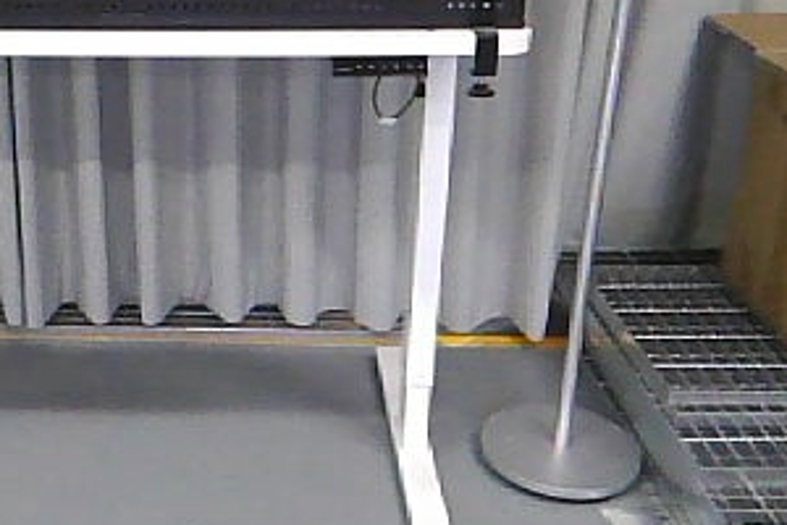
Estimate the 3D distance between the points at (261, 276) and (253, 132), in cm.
30.8
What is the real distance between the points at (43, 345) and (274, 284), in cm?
49.2
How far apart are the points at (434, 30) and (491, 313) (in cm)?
110.8
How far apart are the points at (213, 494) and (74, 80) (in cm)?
84.1
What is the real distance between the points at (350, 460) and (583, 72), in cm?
85.5
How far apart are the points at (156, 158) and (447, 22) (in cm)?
93.8
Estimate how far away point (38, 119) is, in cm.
248.3
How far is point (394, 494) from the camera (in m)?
2.166
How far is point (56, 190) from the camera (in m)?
2.600
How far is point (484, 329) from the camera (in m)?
2.651
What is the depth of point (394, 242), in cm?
254.3
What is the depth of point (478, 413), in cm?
244.4
